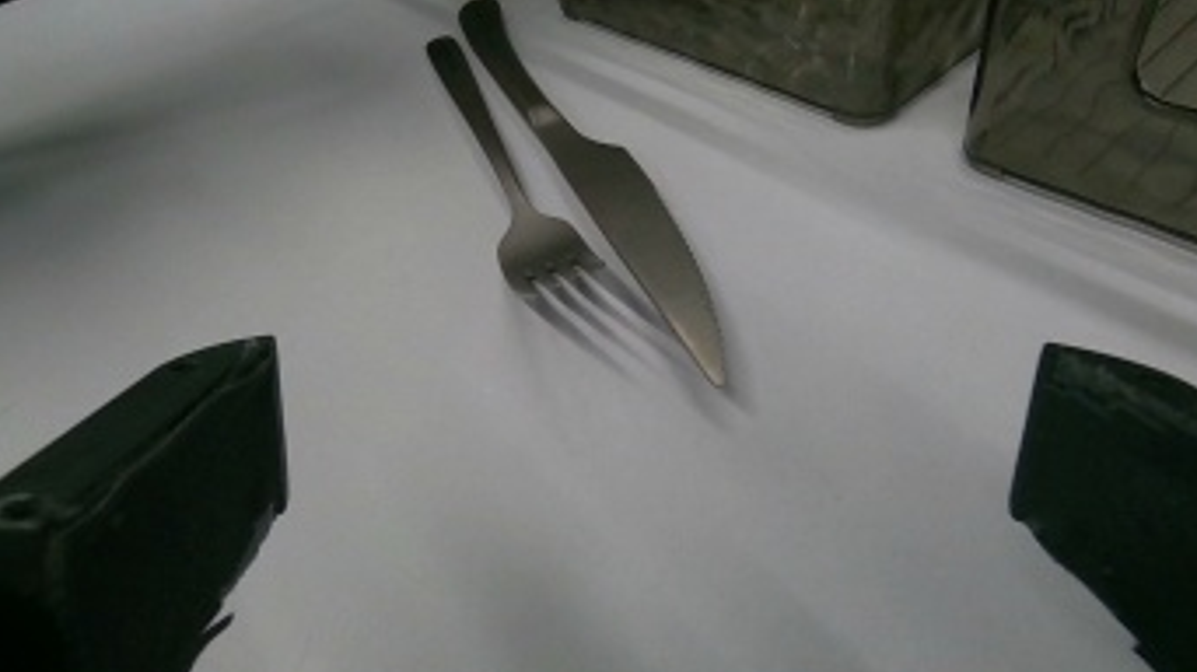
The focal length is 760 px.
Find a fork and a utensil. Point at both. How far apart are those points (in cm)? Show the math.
Fork: at (547, 257), depth ≈ 20.2 cm
Utensil: at (603, 173), depth ≈ 22.0 cm
Offset across the image ≈ 3.0 cm
Depth offset = 22.0 − 20.2 = 1.8 cm
Distance = √(offset across the image² + depth offset²) = √(3.0² + 1.8²) = 3.5 cm
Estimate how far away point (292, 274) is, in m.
0.225
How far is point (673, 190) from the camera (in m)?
0.214
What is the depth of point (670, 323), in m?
0.176
